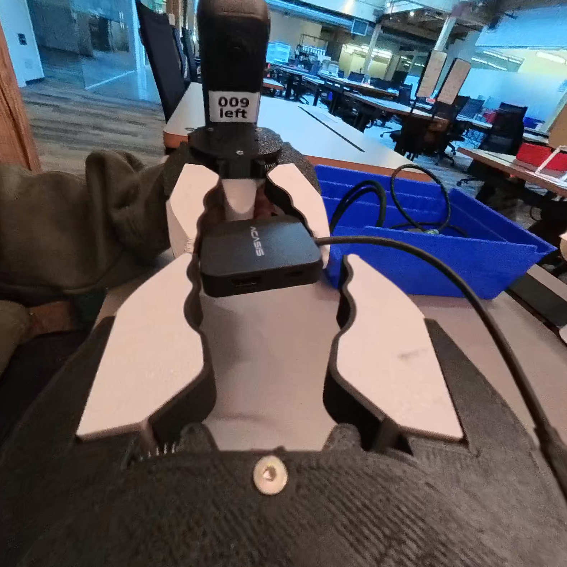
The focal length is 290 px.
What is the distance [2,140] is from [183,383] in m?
0.833

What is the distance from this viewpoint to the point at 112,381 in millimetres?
69

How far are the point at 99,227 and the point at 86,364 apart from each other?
0.807ft

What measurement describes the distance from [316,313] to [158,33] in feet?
4.189

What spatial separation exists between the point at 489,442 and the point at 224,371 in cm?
22.3

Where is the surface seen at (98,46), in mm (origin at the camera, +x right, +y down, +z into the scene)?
(-3001, -3832, 4390)

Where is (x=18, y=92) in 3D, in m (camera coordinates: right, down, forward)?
(-0.601, -0.433, 0.609)

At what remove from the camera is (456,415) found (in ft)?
0.218

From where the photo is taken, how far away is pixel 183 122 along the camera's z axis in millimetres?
761

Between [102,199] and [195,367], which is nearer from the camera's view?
[195,367]

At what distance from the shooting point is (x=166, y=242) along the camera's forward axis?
294mm

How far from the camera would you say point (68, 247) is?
10.55 inches

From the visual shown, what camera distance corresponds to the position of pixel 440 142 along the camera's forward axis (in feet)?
11.525

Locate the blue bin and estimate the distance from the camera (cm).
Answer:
(466, 264), 38.7 cm

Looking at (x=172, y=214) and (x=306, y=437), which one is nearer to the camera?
(x=172, y=214)

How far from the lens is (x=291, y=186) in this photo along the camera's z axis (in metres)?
0.198

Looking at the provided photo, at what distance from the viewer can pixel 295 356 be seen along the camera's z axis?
0.951 feet
